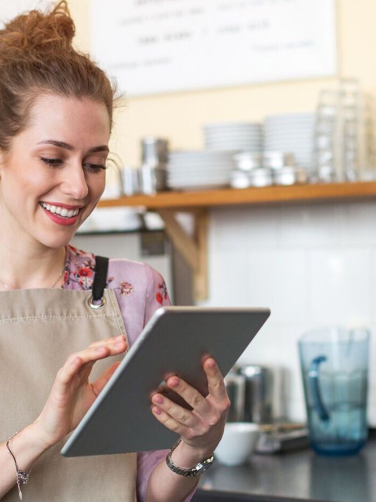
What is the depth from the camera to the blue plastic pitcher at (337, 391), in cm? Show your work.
Opposite edges: (333, 327), (333, 455)
True span parallel to the image plane ≈ 28.6 cm
Apparent span = 455 - 327 = 128 px
Focal length ≈ 1000 px
Distance = focal length * true span / apparent span = 1000 * 28.6 / 128 = 223.4 cm
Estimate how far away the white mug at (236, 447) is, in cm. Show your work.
Opposite edges: (214, 450), (255, 450)
True span parallel to the image plane ≈ 8.7 cm
Apparent span = 255 - 214 = 41 px
Distance = focal length * true span / apparent span = 1000 * 8.7 / 41 = 212.2 cm
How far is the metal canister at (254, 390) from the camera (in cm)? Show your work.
Opposite edges: (256, 364), (256, 423)
True span parallel to the image plane ≈ 13.9 cm
Apparent span = 423 - 364 = 59 px
Distance = focal length * true span / apparent span = 1000 * 13.9 / 59 = 235.6 cm
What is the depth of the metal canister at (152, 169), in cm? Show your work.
Opposite edges: (153, 136), (153, 194)
True span parallel to the image plane ≈ 13.7 cm
Apparent span = 194 - 136 = 58 px
Distance = focal length * true span / apparent span = 1000 * 13.7 / 58 = 236.2 cm
